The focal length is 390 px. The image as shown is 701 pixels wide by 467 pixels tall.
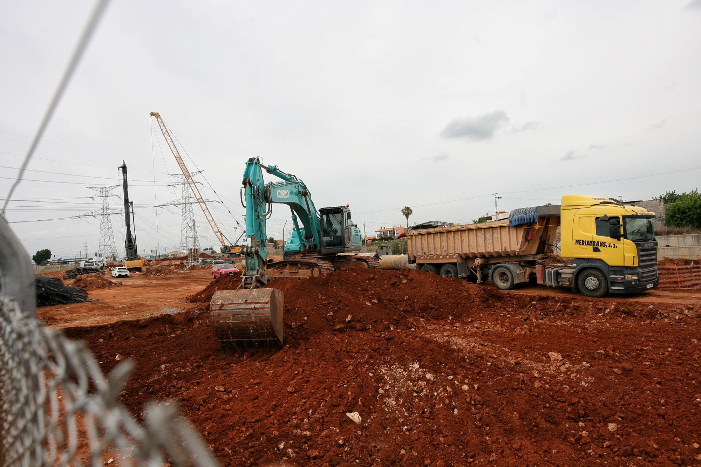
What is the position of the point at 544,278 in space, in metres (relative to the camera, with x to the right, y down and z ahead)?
(6.02, 1.40, 12.13)

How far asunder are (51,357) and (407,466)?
19.6 feet

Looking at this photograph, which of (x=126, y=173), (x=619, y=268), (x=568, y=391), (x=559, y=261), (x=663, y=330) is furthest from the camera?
(x=126, y=173)

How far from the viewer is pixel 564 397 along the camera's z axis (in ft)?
14.8

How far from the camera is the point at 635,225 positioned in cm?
1010

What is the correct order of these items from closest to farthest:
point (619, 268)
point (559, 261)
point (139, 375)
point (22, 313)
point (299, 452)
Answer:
1. point (22, 313)
2. point (299, 452)
3. point (139, 375)
4. point (619, 268)
5. point (559, 261)

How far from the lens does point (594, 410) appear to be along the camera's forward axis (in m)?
4.24

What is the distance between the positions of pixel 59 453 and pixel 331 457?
2.21m

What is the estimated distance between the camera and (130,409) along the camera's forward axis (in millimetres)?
4590

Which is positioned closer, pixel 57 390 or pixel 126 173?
pixel 57 390

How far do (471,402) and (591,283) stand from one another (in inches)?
321

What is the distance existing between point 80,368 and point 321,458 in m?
3.11

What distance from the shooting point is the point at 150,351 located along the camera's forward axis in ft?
22.1

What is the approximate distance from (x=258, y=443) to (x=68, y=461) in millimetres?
2993

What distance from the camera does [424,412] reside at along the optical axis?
4.27 metres

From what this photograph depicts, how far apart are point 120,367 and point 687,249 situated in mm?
24360

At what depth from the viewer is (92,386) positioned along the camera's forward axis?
5324mm

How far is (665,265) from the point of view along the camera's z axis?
13.0 meters

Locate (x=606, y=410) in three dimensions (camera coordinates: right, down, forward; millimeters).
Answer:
(2769, 1913, 4234)

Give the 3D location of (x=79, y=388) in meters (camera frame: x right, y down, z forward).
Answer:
(-0.84, 0.48, 1.20)

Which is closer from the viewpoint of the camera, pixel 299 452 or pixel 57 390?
pixel 299 452

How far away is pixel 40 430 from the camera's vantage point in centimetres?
113
